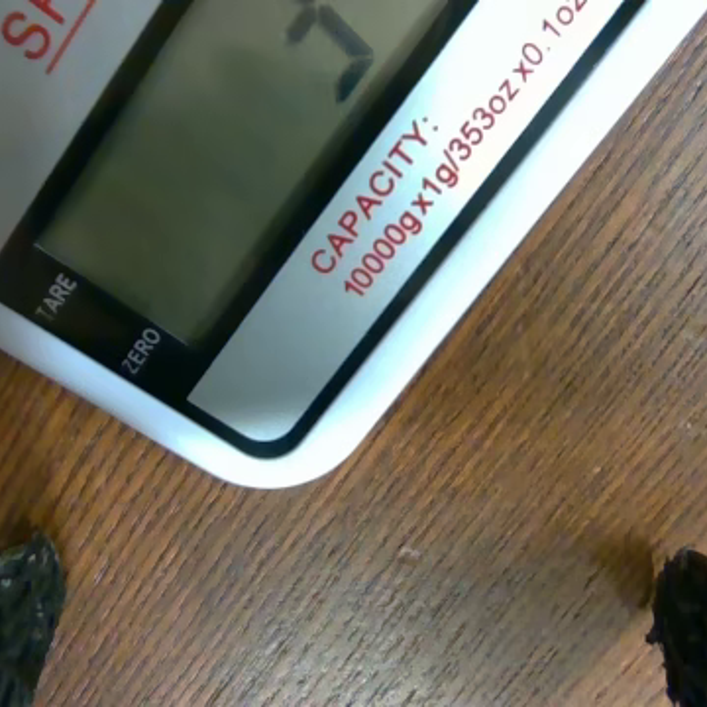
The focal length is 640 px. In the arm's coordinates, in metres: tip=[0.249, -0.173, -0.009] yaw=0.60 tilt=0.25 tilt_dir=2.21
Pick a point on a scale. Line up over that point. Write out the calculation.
Scale: at (209, 193)
Where the gripper would land: (364, 570)
Offset right in the picture ≈ -0.017 m
Offset up in the picture ≈ 0.055 m
Picture right, in the arm's axes = (cos(yaw), sin(yaw)) = (cos(0.60), sin(0.60)) = (0.825, 0.565)
Picture up, in the arm's axes = (-sin(yaw), cos(yaw)) = (-0.565, 0.825)
Move = offset right × picture right + offset up × picture up = -0.017 × (0.825, 0.565) + 0.055 × (-0.565, 0.825) = (-0.045, 0.036) m
New position = tip + move = (0.249, -0.173) + (-0.045, 0.036) = (0.204, -0.137) m
Length of the move = √((-0.045)² + 0.036²) = 0.058 m
Lined up already (within 0.02 m)? 0.058 ≥ 0.02, so no
